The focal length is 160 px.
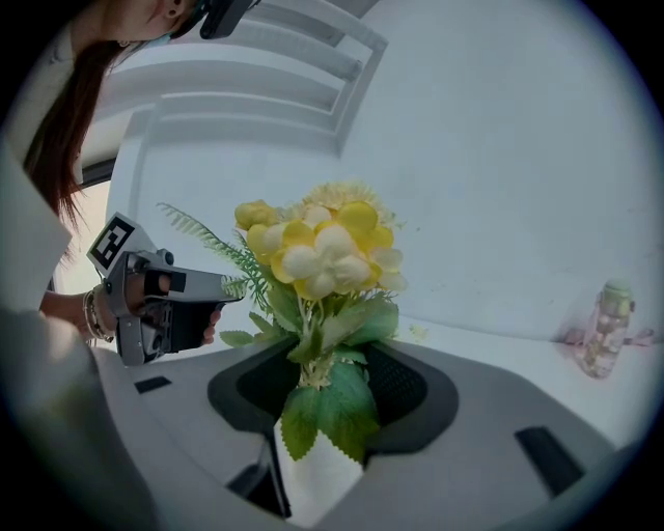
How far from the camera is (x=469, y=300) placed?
0.386m

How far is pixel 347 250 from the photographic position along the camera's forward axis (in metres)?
0.086

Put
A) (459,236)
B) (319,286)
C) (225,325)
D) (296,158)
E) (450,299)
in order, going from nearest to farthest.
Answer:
(319,286) < (459,236) < (450,299) < (225,325) < (296,158)

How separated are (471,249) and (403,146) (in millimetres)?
434

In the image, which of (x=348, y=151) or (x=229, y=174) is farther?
(x=348, y=151)

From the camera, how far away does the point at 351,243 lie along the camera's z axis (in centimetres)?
8.7

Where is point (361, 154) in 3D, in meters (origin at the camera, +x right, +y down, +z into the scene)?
(0.136, -0.516, 0.655)

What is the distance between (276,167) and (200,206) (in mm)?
354

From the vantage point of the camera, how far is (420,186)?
0.468 metres

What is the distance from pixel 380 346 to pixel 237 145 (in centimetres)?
82.5

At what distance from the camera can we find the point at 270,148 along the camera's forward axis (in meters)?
0.596

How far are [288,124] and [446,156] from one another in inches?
29.32

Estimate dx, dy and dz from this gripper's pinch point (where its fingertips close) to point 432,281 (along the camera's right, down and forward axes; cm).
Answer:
(34.8, 1.3, 38.1)

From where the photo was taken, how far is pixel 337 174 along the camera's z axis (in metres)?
0.785

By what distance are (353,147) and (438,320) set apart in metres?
0.859

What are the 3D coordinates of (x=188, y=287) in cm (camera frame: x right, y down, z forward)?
(-14.4, 2.5, 12.3)

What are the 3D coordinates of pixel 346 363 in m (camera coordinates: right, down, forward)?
(0.008, 0.063, 0.088)

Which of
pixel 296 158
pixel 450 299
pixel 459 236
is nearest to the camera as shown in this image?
pixel 459 236

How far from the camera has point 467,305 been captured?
391mm

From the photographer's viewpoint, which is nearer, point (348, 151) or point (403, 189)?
point (403, 189)

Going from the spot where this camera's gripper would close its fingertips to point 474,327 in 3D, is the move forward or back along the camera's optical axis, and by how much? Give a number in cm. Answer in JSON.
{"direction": "forward", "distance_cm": 26.2}

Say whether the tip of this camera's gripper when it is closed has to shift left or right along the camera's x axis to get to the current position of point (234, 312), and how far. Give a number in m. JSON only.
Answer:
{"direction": "left", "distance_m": 0.350}

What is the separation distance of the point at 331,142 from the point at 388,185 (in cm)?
48.7

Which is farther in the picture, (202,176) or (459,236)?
(202,176)

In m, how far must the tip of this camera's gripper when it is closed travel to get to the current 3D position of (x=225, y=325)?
0.563

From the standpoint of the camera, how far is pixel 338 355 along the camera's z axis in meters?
0.090

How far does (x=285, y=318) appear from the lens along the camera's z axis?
97 mm
